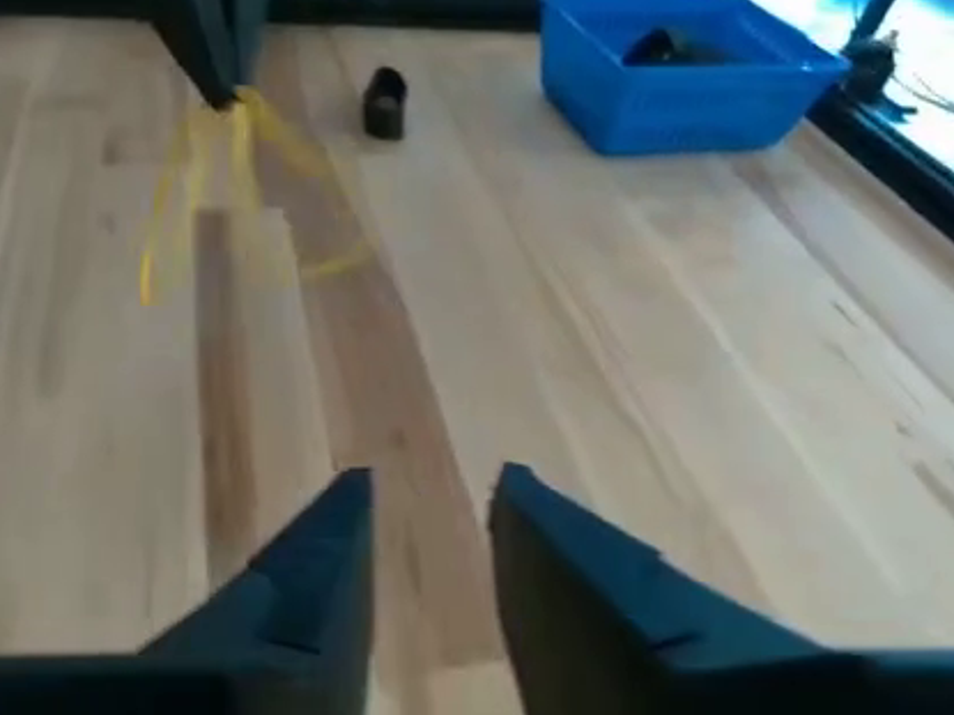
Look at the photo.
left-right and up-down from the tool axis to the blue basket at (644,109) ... right 139 millimeters and up 46 millimeters
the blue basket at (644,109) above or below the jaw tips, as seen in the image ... above
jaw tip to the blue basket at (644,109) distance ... 369 millimeters
